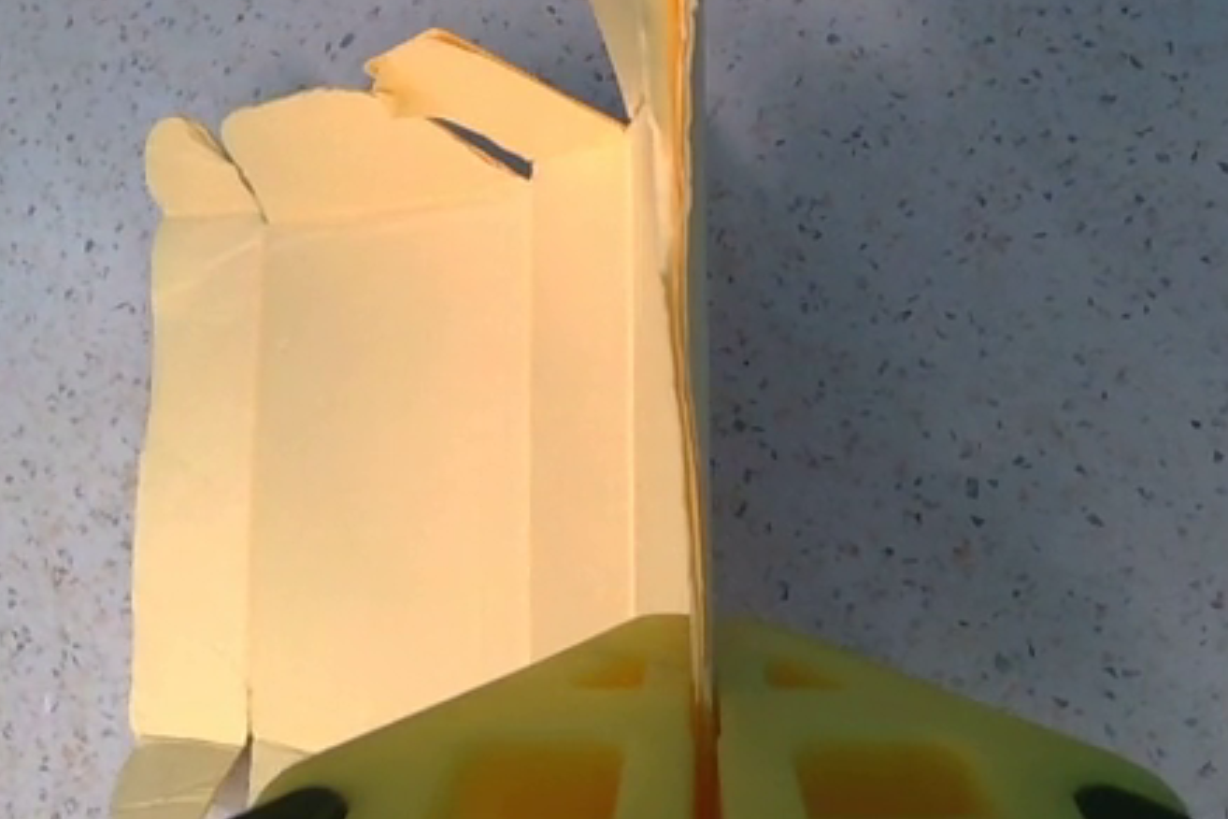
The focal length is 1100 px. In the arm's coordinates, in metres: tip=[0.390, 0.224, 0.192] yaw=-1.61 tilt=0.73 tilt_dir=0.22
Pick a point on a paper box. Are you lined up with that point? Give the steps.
Paper box: at (424, 455)
Going straight down, the gripper lands at: (871, 584)
Error right in the image ≈ -0.115 m
Error up in the image ≈ 0.034 m
Image right, in the arm's axes = (cos(yaw), sin(yaw)) = (cos(-1.61), sin(-1.61)) = (-0.039, -0.999)
Image up, in the arm's axes = (-sin(yaw), cos(yaw)) = (0.999, -0.039)
Move = error right × image right + error up × image up = -0.115 × (-0.039, -0.999) + 0.034 × (0.999, -0.039) = (0.038, 0.114) m
Goal = tip + move = (0.390, 0.224) + (0.038, 0.114) = (0.428, 0.338) m
Length of the move = √(0.038² + 0.114²) = 0.120 m
Lined up (within 0.02 m)? 0.120 ≥ 0.02, so no
